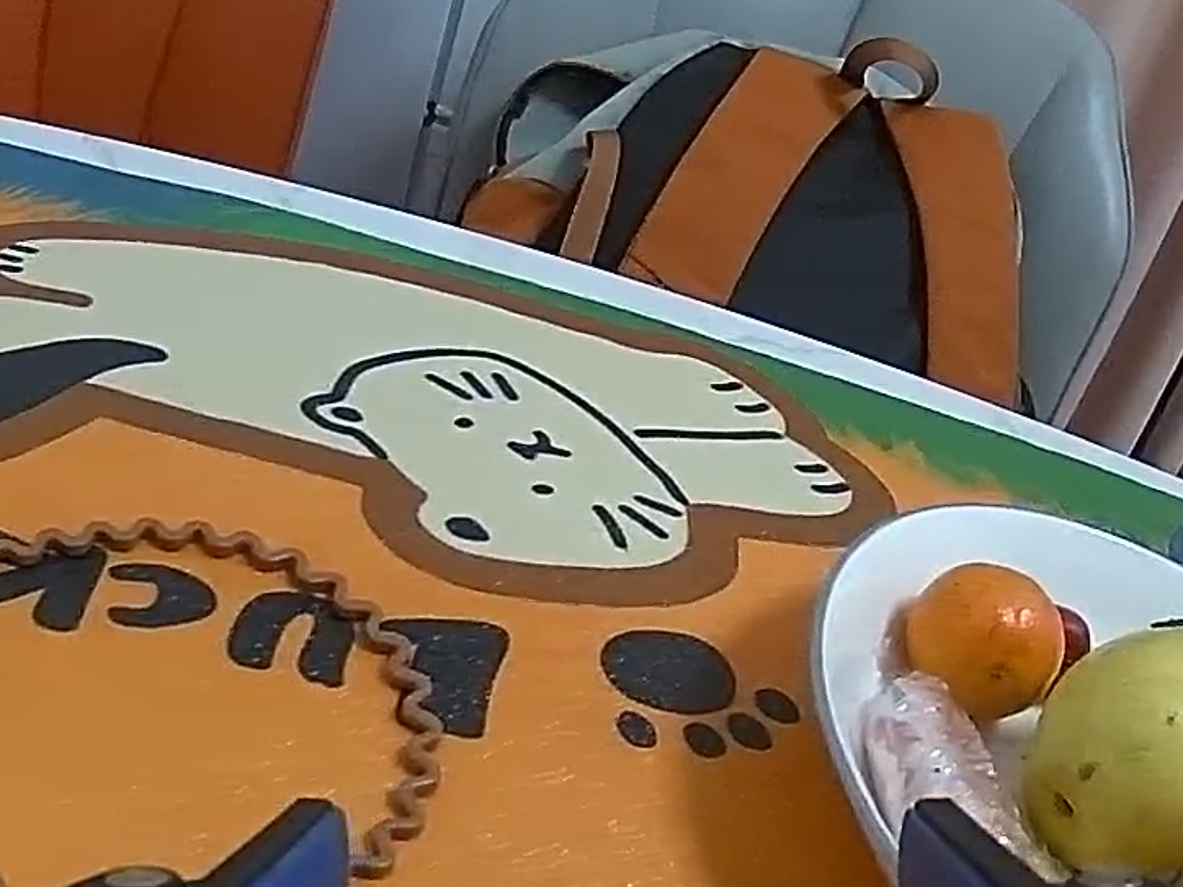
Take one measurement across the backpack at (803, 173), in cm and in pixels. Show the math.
Real span ≈ 33.3 cm
Edge pixels: (528, 82), (1017, 244)
Span in the image = √((1017 − 528)² + (244 − 82)²) = 515 px
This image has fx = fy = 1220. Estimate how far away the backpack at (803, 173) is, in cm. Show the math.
Depth = focal length × real span / span in the image = 1220 × 33.3 / 515 = 78.9 cm
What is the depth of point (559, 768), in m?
0.279
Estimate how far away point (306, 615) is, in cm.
29.4
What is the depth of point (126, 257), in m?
0.405
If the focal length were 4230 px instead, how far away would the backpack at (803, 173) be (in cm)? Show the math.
Depth = focal length × real span / span in the image = 4230 × 33.3 / 515 = 273.5 cm
